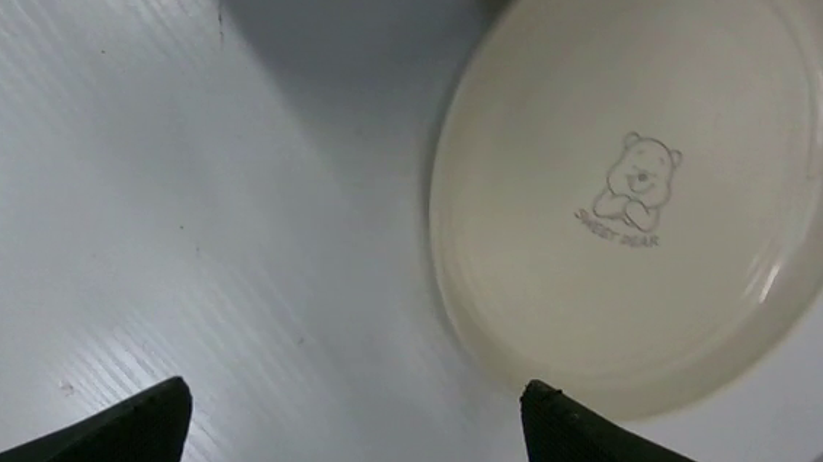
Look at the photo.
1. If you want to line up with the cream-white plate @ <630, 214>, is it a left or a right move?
From what I can see, right.
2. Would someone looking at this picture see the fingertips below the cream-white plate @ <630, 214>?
Yes.
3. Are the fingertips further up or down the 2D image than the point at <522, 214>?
In the 2D image, the fingertips appear further down.
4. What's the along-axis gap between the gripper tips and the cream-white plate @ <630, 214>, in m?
About 0.114m, forward only.
